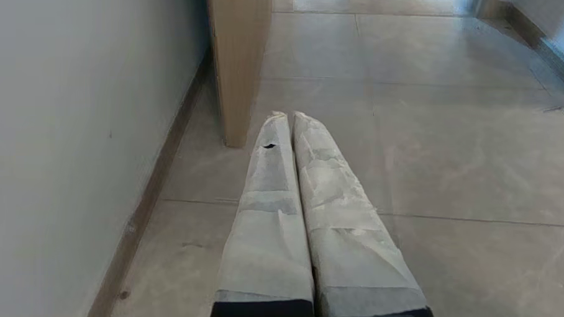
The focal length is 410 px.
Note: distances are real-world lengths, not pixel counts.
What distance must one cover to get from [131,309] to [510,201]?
942 mm

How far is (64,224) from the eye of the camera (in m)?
0.640

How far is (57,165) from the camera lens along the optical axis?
1.994 feet

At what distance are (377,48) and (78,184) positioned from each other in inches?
53.12

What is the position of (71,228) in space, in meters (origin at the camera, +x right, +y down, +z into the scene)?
(-0.355, 0.119, 0.663)

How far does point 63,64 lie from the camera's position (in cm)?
60.2

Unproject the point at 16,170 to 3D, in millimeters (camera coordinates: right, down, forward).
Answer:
(-353, 17, 514)

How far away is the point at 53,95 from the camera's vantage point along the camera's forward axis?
583 millimetres

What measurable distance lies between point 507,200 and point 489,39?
0.960 m

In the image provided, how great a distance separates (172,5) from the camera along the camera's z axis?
3.629 ft

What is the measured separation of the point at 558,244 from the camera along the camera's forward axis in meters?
0.978

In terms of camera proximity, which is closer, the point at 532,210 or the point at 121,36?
the point at 121,36

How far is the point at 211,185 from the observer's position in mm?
1083

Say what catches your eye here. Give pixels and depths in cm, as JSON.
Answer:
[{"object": "grey marbled hallway floor", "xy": [465, 165], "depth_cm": 116.8}]

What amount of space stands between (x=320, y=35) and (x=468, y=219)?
1.056 meters

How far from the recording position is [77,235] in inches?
26.90

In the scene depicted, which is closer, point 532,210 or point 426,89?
point 532,210

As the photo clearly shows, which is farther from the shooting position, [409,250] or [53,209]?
[409,250]
